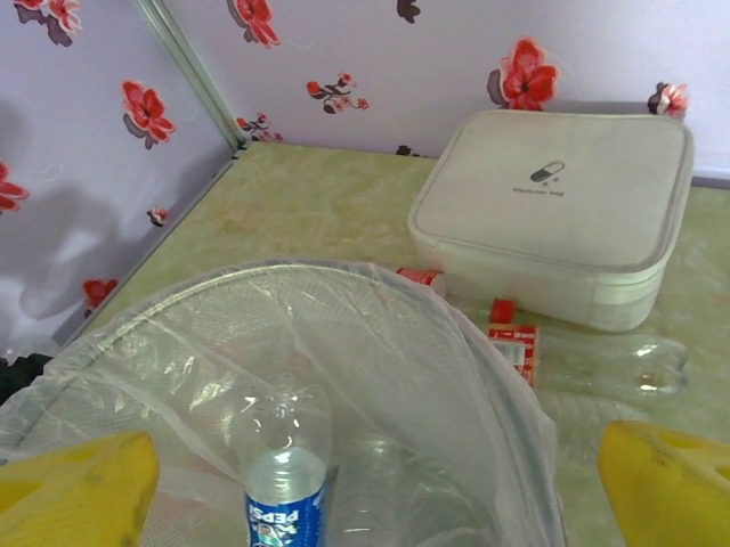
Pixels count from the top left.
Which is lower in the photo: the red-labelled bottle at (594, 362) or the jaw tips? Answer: The jaw tips
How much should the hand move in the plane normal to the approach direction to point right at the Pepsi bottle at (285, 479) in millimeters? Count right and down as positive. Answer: -54, +165
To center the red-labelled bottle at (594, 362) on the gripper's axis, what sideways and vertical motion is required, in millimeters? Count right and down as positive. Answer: +219, +187
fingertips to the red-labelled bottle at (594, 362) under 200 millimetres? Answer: No
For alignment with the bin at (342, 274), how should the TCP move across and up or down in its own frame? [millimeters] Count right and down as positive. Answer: -15, +23
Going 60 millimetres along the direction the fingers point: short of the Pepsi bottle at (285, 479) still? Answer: Yes
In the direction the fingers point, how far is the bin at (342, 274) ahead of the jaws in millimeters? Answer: 137
